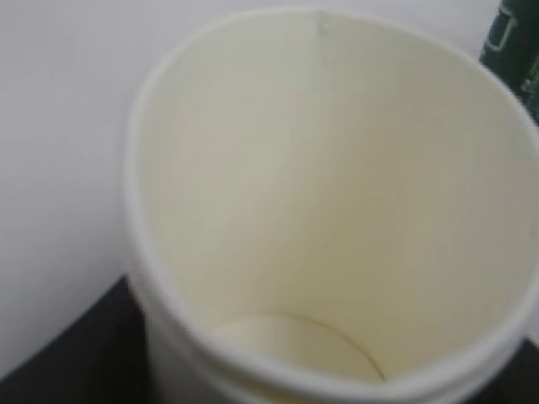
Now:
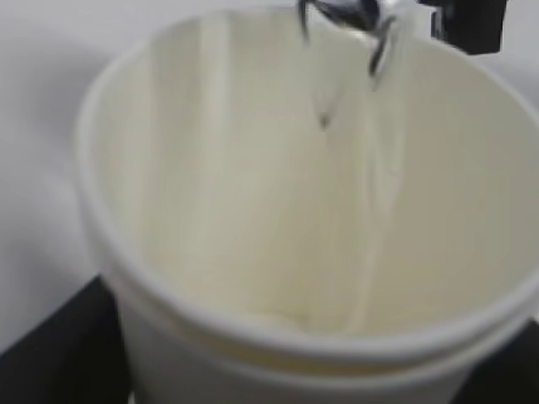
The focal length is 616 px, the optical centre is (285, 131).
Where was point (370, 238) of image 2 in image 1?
out of view
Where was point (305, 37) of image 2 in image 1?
out of view
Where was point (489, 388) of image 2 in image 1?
on the gripper
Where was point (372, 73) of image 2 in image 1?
out of view
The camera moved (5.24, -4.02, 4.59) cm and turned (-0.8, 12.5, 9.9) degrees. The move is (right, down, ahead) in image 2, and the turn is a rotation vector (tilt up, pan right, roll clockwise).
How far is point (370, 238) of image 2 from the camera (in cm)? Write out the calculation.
Match in image 1: out of view, so can't triangulate
Depth by eye ~ 13.5 cm
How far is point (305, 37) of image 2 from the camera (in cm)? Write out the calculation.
Match in image 1: out of view, so can't triangulate
Depth by eye ~ 11.7 cm
